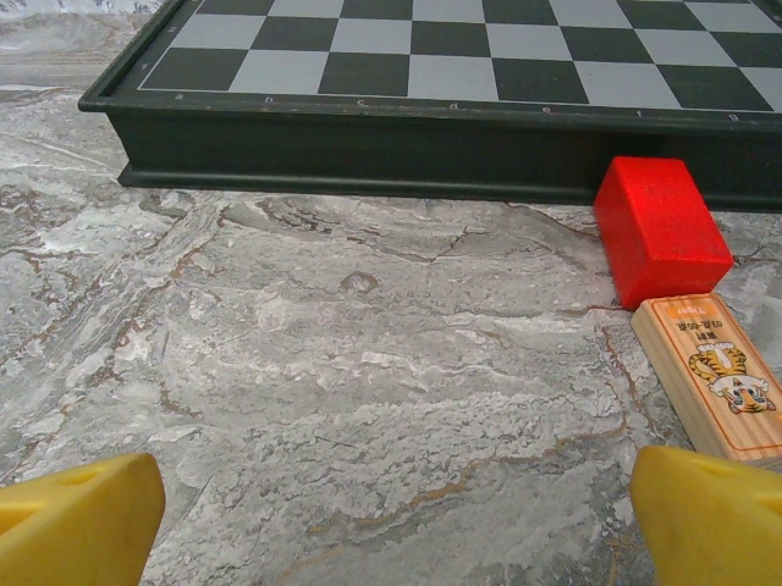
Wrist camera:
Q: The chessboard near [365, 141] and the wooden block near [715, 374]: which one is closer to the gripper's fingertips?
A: The wooden block.
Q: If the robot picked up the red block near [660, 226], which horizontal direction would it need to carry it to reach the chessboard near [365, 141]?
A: Left.
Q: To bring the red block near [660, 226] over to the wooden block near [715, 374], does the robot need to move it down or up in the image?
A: Down.
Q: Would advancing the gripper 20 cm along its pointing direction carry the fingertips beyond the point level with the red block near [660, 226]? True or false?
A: True.
